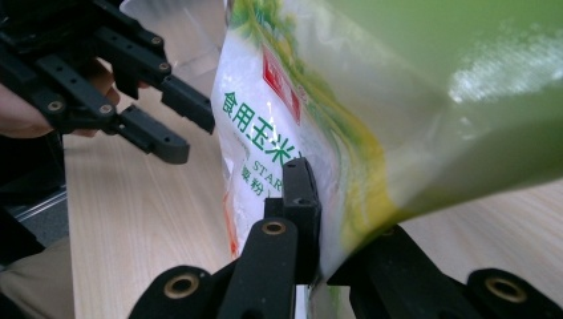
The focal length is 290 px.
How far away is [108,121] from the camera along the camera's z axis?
0.155 meters

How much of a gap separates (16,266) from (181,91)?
1.106ft

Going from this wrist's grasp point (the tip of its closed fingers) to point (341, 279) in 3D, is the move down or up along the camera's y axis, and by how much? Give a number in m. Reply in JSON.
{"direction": "down", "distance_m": 0.023}

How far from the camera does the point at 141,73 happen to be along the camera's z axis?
0.632 ft

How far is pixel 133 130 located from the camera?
0.532 feet

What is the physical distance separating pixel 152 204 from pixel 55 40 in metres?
0.143

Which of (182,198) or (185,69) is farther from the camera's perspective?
(185,69)

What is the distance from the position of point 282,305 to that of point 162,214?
0.223m

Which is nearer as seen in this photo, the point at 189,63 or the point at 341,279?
the point at 341,279

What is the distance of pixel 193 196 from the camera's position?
253 millimetres

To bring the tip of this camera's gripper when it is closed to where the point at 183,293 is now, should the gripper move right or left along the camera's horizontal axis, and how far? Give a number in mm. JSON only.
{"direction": "left", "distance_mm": 28}

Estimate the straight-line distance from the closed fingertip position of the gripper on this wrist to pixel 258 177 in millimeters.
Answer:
30

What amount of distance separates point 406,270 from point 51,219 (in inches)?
56.07

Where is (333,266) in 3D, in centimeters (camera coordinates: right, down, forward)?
(1.4, 2.7, 7.4)

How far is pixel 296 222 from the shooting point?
0.257 feet

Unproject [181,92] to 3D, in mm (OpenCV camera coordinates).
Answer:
(-63, -43, 182)

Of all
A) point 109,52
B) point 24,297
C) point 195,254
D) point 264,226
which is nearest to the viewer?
point 264,226

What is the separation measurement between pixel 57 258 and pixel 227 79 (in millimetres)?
325

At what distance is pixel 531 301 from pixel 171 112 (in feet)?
1.108

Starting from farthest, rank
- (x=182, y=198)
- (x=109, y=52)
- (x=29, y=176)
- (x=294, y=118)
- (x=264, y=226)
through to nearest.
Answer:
(x=29, y=176), (x=182, y=198), (x=109, y=52), (x=294, y=118), (x=264, y=226)

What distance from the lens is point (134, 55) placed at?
18.3cm

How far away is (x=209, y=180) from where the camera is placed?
26.1 cm

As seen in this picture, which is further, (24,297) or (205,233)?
(24,297)

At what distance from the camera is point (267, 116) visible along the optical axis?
135 millimetres

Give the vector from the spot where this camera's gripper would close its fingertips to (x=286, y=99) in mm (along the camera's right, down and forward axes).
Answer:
(-7, -34, 10)

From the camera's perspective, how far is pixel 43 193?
116.9 centimetres

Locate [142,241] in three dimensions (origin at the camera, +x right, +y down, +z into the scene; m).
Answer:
(-0.112, 0.066, 0.234)
